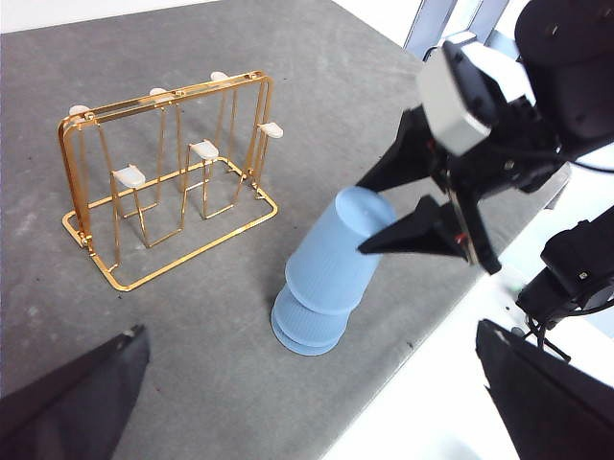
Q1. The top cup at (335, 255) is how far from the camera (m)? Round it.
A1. It's about 0.36 m away.

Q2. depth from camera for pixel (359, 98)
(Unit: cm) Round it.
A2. About 86 cm.

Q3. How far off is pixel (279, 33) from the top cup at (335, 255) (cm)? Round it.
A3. They're about 75 cm apart.

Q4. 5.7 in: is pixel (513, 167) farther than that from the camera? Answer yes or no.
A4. yes

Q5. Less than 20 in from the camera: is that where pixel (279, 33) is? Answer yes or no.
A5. no

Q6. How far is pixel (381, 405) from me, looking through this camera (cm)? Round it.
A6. Roughly 46 cm.

